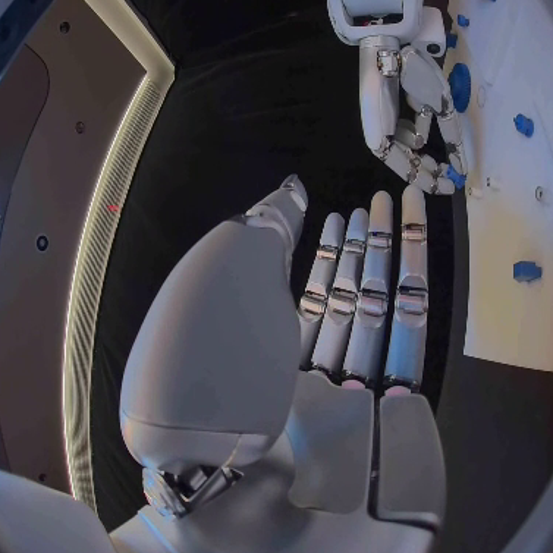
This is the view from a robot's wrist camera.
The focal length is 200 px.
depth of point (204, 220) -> 80.6 centimetres
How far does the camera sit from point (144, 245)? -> 92.8 centimetres
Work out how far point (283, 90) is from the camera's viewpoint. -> 78.1 centimetres
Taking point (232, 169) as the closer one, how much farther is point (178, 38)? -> 19.8 centimetres
